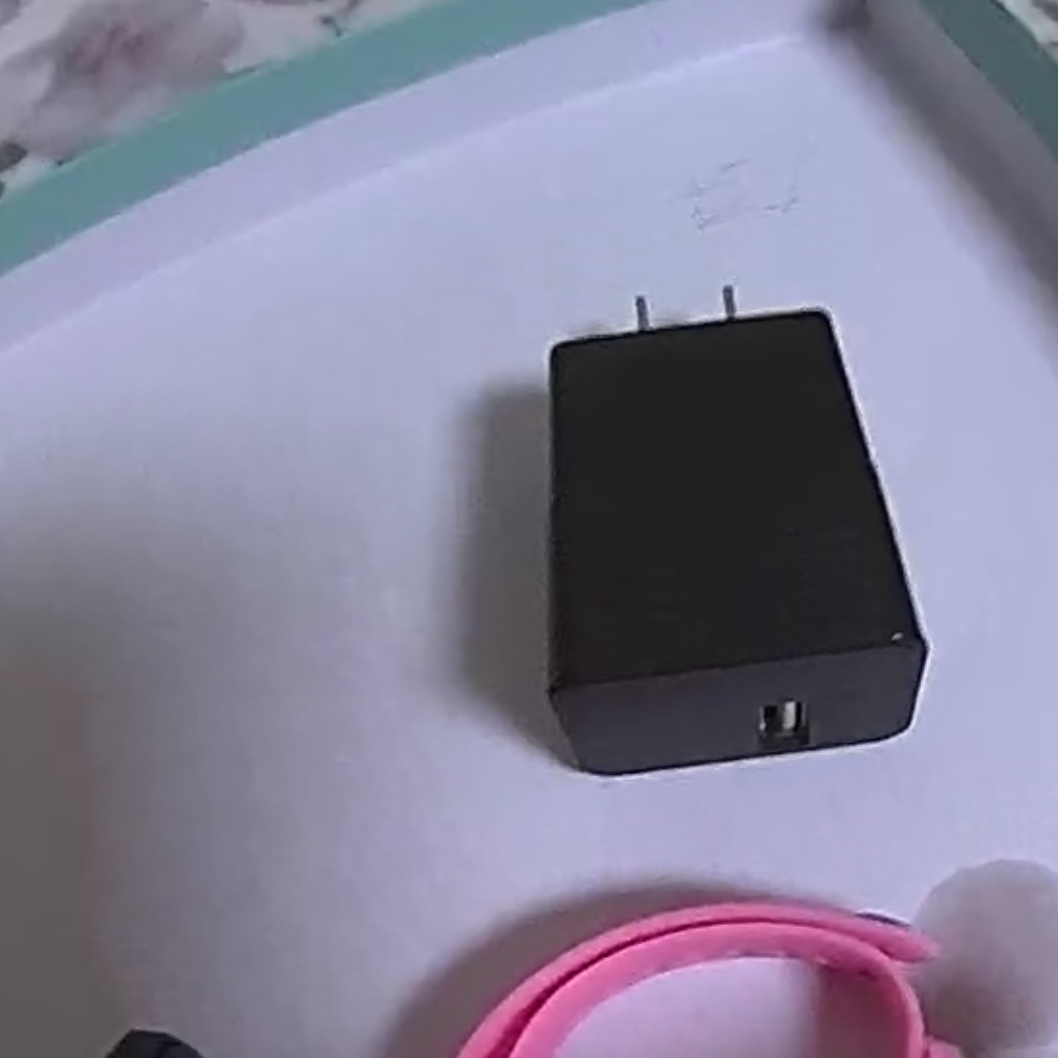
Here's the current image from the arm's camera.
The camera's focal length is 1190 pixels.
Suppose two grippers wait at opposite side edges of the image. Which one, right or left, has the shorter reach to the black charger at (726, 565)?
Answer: Right.
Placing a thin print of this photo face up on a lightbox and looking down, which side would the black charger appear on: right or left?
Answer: Right.
